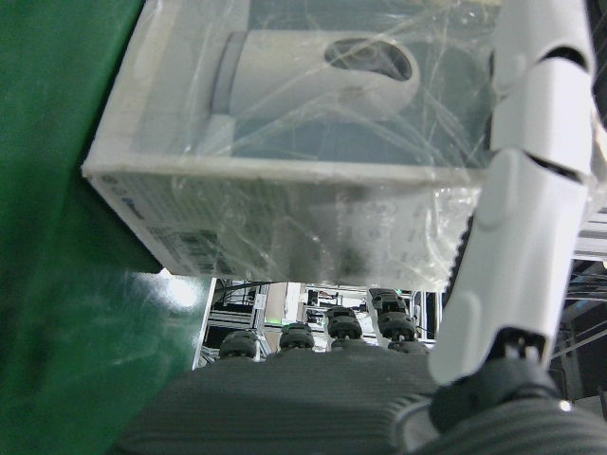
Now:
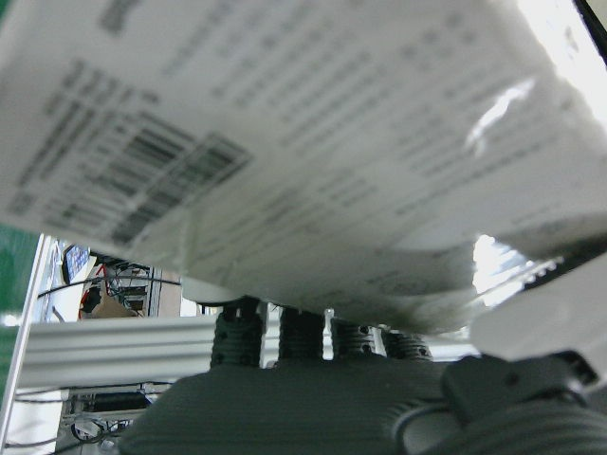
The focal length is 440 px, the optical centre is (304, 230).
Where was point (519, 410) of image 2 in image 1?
on the gripper
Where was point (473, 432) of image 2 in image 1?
on the gripper
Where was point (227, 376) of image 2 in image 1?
on the gripper
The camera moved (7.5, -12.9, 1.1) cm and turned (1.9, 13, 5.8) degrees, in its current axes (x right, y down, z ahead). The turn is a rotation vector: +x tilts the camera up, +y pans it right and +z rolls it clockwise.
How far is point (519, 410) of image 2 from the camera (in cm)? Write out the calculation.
In image 1: it moves with the camera, so can't triangulate
Estimated depth: about 6.9 cm
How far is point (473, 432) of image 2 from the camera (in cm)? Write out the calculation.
In image 1: it moves with the camera, so can't triangulate
Estimated depth: about 6.8 cm
